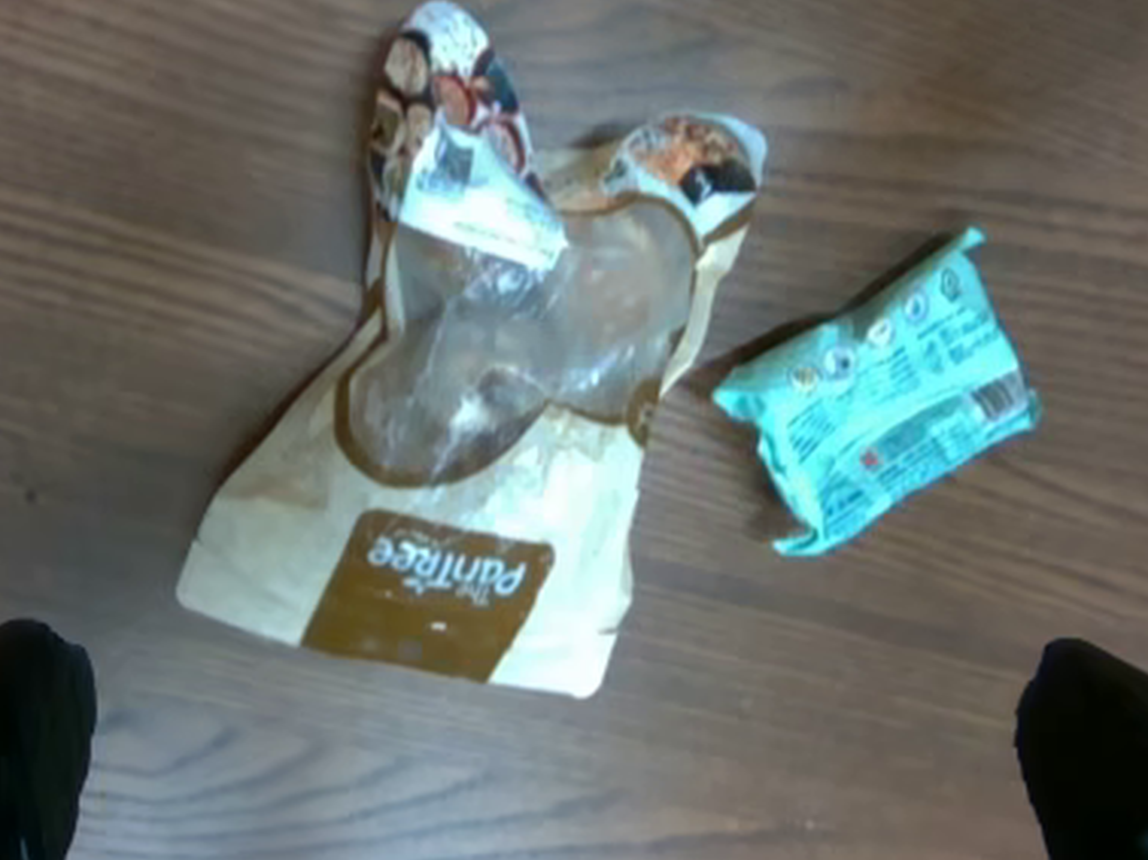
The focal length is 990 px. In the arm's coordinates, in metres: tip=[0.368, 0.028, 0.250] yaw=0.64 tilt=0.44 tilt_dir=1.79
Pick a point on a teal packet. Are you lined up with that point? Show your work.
Teal packet: pixel (885, 393)
Going straight down, the gripper lands at: (411, 403)
Gap right in the picture ≈ 0.167 m
Gap up in the picture ≈ 0.000 m
Picture right, in the arm's axes = (cos(yaw), sin(yaw)) = (cos(0.64), sin(0.64)) = (0.802, 0.597)
Picture up, in the arm's axes = (-sin(yaw), cos(yaw)) = (-0.597, 0.802)
Move = gap right · picture right + gap up · picture up = 0.167 · (0.802, 0.597) + 0.000 · (-0.597, 0.802) = (0.134, 0.100) m
Target = tip + move = (0.368, 0.028) + (0.134, 0.100) = (0.502, 0.128) m
Length of the move = √(0.134² + 0.100²) = 0.167 m
Lined up (within 0.02 m)? 0.167 ≥ 0.02, so no
